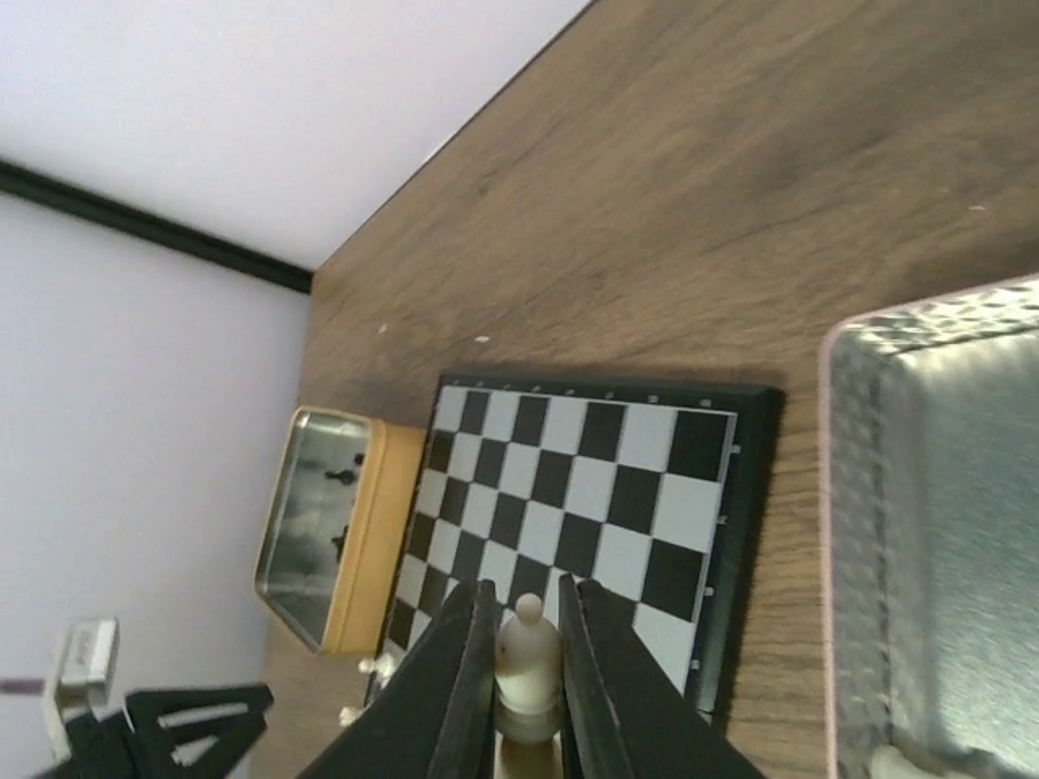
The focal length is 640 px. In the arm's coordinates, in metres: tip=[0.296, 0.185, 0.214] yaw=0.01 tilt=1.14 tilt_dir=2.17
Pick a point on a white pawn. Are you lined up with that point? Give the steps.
White pawn: pixel (528, 653)
Going straight down, the gripper lands at: (978, 648)
Offset right in the image ≈ 0.010 m (measured parallel to the ground, though from here the point appears left of the landing spot)
Offset up in the image ≈ -0.005 m
Image right, in the arm's axes = (cos(yaw), sin(yaw)) = (cos(0.01), sin(0.01)) = (1.000, 0.010)
Image up, in the arm's axes = (-sin(yaw), cos(yaw)) = (-0.010, 1.000)
Move = offset right · image right + offset up · image up = 0.010 · (1.000, 0.010) + (-0.005) · (-0.010, 1.000) = (0.010, -0.005) m
Target = tip + move = (0.296, 0.185) + (0.010, -0.005) = (0.306, 0.180) m
Distance to move = √(0.010² + (-0.005)²) = 0.011 m
Lined up (within 0.02 m)? 0.011 < 0.02, so yes
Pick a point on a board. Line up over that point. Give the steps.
Board: pixel (619, 482)
Going straight down, the gripper lands at: (978, 648)
Offset right in the image ≈ -0.138 m
Offset up in the image ≈ 0.082 m
Image right, in the arm's axes = (cos(yaw), sin(yaw)) = (cos(0.01), sin(0.01)) = (1.000, 0.010)
Image up, in the arm's axes = (-sin(yaw), cos(yaw)) = (-0.010, 1.000)
Move = offset right · image right + offset up · image up = -0.138 · (1.000, 0.010) + 0.082 · (-0.010, 1.000) = (-0.139, 0.081) m
Target = tip + move = (0.296, 0.185) + (-0.139, 0.081) = (0.157, 0.266) m
Distance to move = √((-0.139)² + 0.081²) = 0.161 m
Lined up before the move (within 0.02 m)? 0.161 ≥ 0.02, so no
